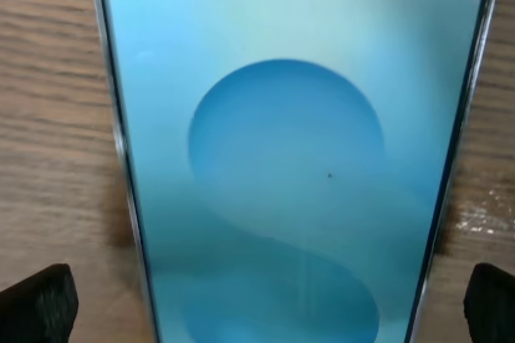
Prompt: How far to the left or right of where the gripper is pointing is the phone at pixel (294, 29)?
Response: 0.005 meters right

Prompt: How much more forward travel do the fingers need to be level with the phone?
Response: 0.008 meters

